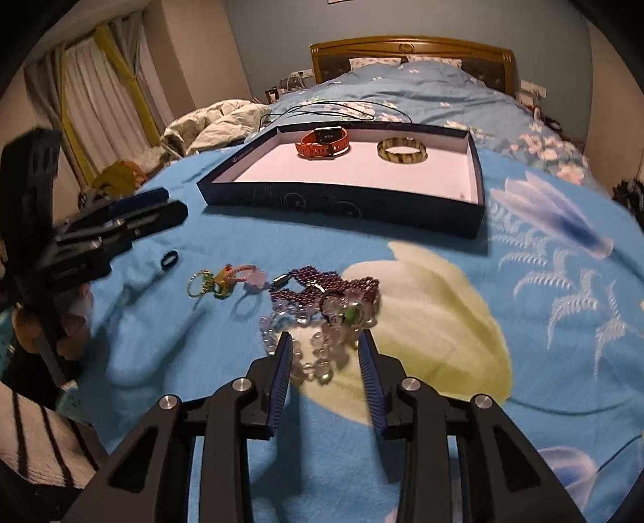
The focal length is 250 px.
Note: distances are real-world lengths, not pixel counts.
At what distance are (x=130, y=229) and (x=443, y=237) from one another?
8.47 inches

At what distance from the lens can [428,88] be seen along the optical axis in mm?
908

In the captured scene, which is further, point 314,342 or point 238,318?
point 238,318

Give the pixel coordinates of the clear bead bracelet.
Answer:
(318, 342)

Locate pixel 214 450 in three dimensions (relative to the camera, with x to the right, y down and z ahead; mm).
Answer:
(-29, 45, 49)

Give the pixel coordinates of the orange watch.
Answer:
(322,143)

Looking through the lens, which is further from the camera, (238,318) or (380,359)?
(238,318)

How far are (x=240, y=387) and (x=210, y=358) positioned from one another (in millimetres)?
79

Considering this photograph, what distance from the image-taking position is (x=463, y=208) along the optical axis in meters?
0.149

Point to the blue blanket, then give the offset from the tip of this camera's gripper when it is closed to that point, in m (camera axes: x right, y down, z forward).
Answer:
[349,469], offset (0.011, 0.052, -0.040)

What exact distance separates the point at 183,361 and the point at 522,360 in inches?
8.34

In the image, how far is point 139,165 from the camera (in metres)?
1.611

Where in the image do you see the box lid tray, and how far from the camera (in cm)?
(342, 201), 19.4 cm

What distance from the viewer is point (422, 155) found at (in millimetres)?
248

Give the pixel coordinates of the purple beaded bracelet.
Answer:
(322, 288)

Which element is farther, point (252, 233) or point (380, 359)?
point (252, 233)

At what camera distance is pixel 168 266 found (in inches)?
8.34

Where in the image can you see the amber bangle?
[401, 150]

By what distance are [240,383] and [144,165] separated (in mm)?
2441

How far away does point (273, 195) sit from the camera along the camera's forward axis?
0.220m

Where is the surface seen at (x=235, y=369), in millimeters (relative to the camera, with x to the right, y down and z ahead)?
(-53, 54, 134)

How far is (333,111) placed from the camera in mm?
624

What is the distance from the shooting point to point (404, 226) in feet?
0.608
